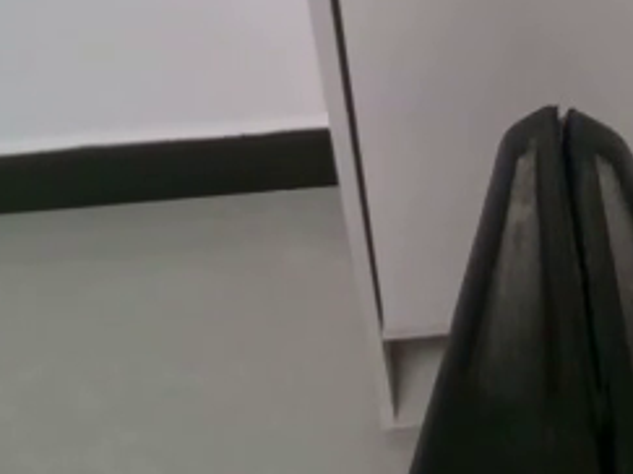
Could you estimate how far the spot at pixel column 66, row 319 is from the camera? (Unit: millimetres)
~725 millimetres.
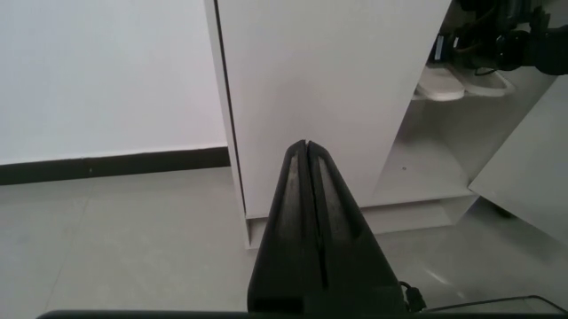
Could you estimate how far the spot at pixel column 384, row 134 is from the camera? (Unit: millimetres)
~406 millimetres.
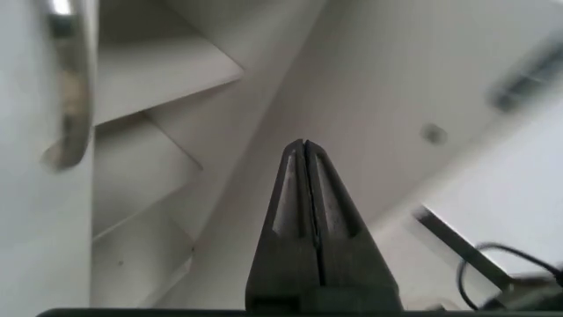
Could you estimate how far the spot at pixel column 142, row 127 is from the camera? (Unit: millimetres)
~344 millimetres.
